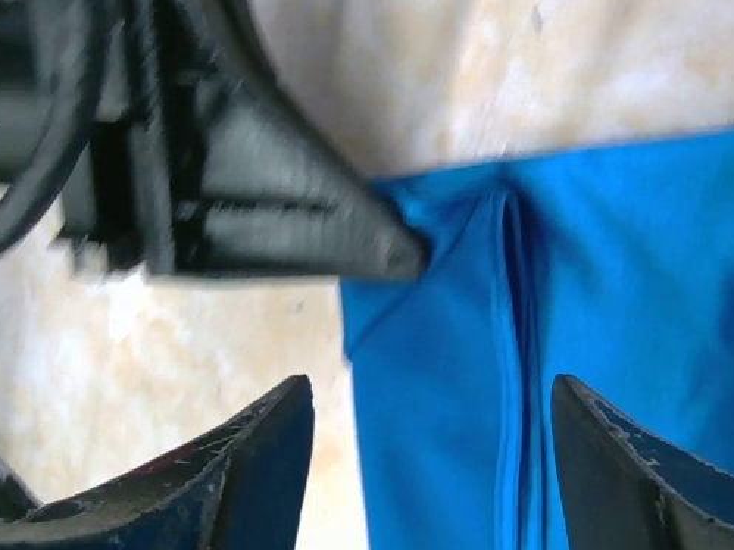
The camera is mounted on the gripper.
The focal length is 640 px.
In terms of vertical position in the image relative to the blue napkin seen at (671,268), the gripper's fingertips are further down.
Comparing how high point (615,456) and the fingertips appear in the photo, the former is lower.
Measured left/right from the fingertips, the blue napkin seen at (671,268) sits 7 cm to the right.
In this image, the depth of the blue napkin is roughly 18 cm.
